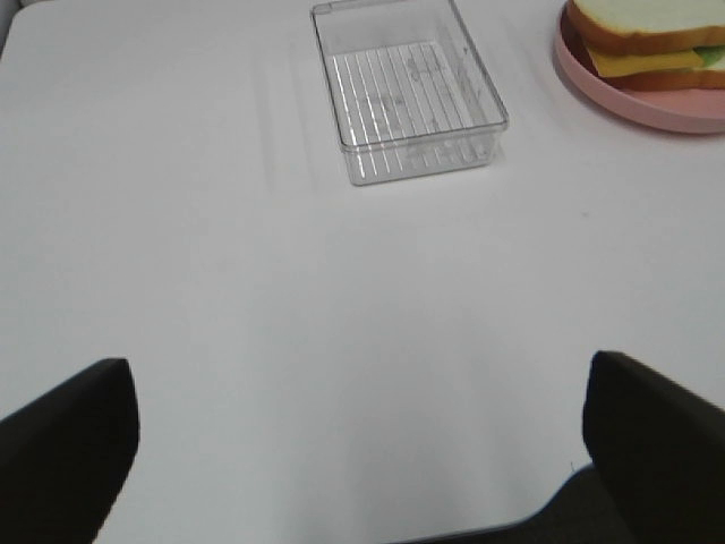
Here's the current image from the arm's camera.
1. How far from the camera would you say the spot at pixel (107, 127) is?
Approximately 51.3 cm.
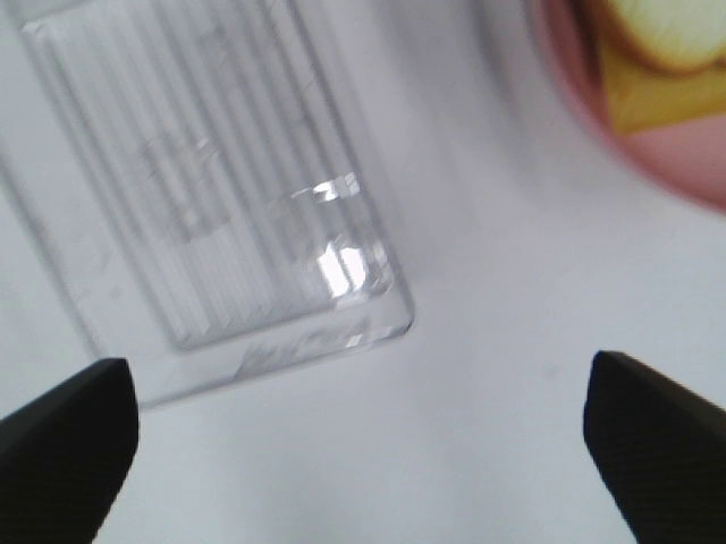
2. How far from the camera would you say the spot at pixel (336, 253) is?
Approximately 26.9 cm.
